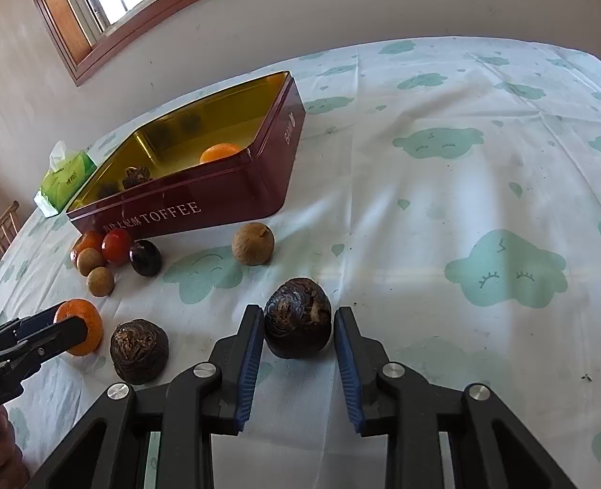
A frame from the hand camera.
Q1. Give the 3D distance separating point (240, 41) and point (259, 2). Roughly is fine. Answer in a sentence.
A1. The distance is about 12 cm.

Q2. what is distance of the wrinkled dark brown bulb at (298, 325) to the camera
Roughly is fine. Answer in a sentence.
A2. It's 11 cm away.

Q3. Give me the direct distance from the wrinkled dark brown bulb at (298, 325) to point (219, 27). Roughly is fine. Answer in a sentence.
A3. I'd say 75 cm.

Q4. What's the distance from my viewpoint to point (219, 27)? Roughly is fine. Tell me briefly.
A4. 56 cm from the camera.

